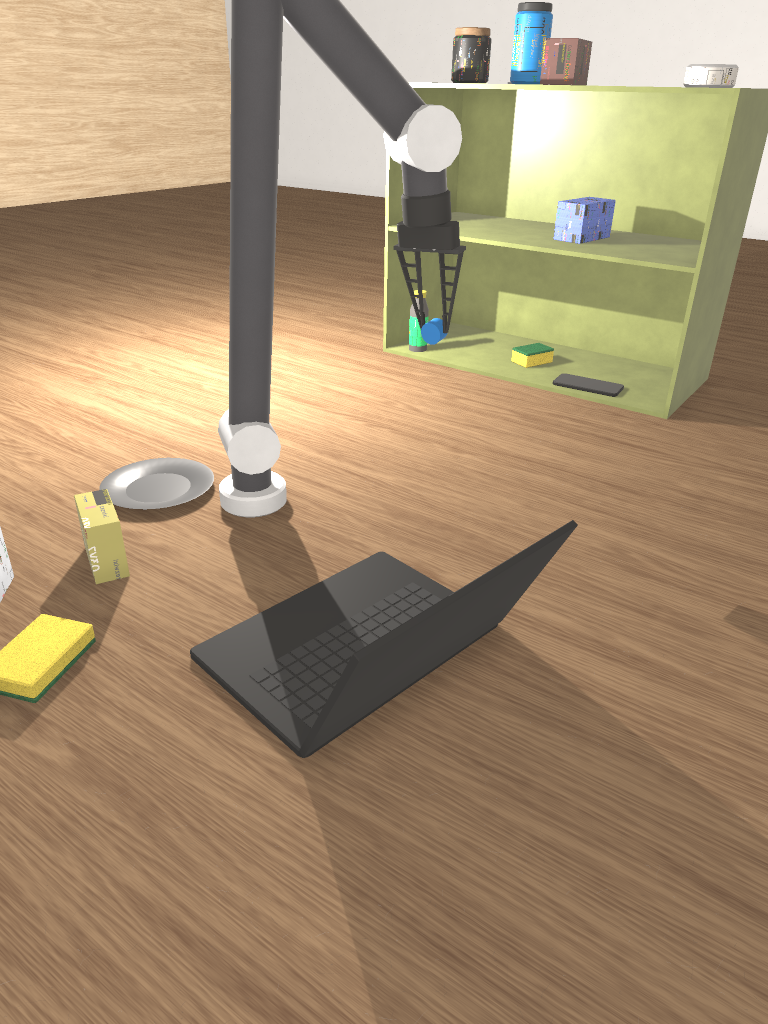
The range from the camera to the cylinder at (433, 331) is 45 inches.
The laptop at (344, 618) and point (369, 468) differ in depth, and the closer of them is the laptop at (344, 618).
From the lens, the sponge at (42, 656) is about 33 inches away.
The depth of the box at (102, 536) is 38 inches.
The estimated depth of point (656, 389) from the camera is 65 inches.
